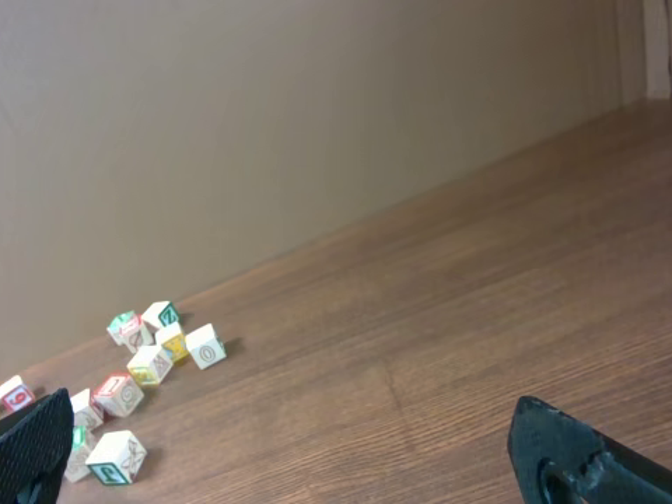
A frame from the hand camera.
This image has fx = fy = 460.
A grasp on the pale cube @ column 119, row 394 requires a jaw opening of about 0.040m.
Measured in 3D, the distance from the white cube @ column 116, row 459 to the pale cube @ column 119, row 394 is 0.098m.
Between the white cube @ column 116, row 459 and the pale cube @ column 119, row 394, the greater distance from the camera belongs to the pale cube.
